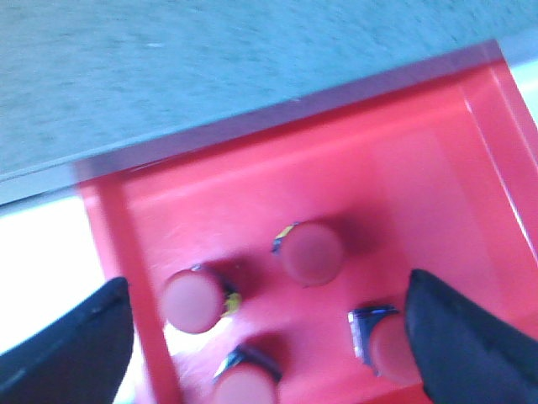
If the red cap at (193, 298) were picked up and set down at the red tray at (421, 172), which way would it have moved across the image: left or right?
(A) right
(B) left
(A) right
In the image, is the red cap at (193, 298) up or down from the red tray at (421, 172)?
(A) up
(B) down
(B) down
